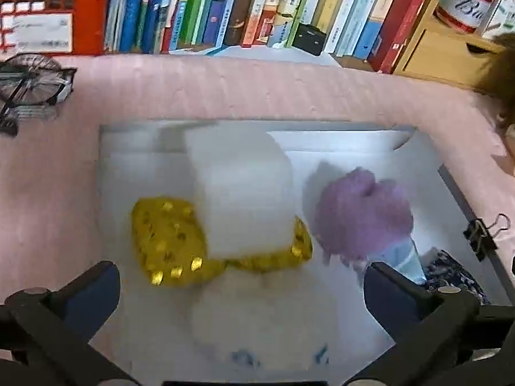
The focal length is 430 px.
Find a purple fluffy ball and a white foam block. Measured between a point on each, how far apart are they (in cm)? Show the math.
Purple fluffy ball: at (361, 215), depth ≈ 29.0 cm
White foam block: at (242, 181), depth ≈ 20.6 cm
Difference in the image plane ≈ 8.8 cm
Depth difference = 29.0 - 20.6 = 8.4 cm
Total distance = √(difference in the image plane² + depth difference²) = √(8.8² + 8.4²) = 12.2 cm
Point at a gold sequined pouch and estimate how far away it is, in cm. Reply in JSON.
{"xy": [167, 243], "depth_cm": 23.5}
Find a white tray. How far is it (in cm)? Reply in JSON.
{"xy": [418, 169], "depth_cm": 38.9}
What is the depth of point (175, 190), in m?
0.312
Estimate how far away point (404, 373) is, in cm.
6.3
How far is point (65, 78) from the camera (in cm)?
35.2
